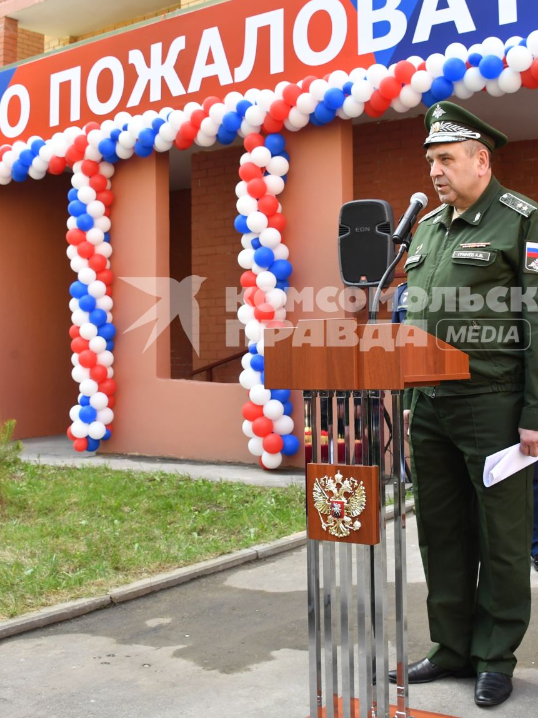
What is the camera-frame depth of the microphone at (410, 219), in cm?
316.2
